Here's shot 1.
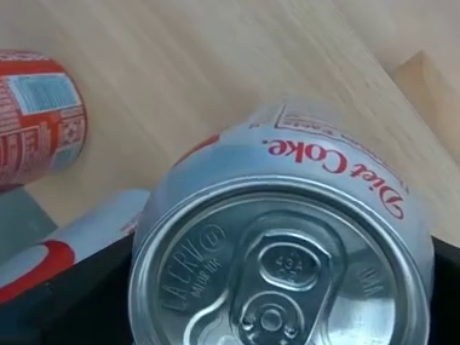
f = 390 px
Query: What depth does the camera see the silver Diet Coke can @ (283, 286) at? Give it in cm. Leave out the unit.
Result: 7.6
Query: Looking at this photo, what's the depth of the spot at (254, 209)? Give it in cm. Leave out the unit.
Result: 7.4
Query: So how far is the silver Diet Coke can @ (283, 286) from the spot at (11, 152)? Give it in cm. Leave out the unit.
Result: 13.6
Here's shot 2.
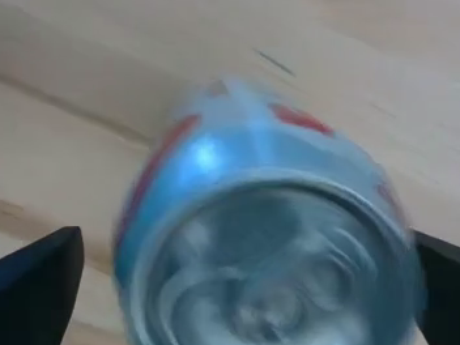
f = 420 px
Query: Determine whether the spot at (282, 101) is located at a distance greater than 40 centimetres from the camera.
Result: nope
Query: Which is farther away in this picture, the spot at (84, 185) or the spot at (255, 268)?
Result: spot at (84, 185)
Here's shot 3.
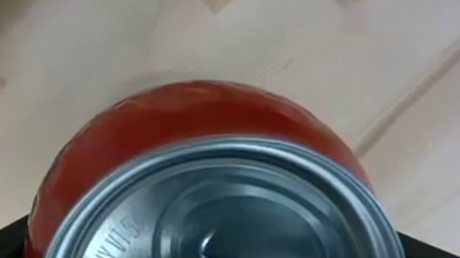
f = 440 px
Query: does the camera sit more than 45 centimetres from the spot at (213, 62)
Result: nope
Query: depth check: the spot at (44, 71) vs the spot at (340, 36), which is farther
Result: spot at (340, 36)
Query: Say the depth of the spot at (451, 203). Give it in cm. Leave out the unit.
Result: 26.8
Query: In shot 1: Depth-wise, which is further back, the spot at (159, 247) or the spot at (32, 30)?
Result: spot at (32, 30)
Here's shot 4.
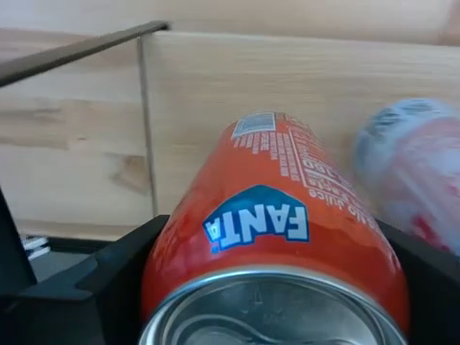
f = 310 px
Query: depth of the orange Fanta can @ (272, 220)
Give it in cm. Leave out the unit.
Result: 6.0
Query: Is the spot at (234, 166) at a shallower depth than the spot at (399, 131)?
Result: yep
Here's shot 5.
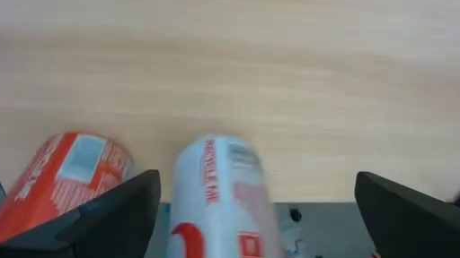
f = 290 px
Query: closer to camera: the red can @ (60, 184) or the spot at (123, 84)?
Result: red can @ (60, 184)
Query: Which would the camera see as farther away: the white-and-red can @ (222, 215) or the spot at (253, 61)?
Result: spot at (253, 61)
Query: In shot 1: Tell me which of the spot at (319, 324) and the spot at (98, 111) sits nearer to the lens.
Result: spot at (319, 324)
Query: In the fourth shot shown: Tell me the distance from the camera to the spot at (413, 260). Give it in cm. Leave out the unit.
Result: 7.4
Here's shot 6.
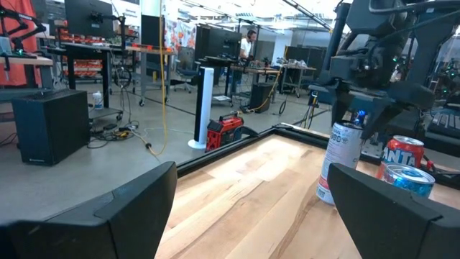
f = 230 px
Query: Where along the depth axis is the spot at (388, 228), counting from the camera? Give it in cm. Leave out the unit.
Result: 7.2
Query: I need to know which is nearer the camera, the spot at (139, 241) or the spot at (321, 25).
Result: spot at (139, 241)
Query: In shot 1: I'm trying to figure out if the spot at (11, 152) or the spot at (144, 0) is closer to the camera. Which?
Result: spot at (11, 152)
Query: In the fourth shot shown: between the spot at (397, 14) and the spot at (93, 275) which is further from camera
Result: spot at (397, 14)
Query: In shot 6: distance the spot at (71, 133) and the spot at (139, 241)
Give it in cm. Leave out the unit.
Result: 245.7
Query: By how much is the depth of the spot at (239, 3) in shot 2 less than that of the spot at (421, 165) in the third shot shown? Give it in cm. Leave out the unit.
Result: 7.9
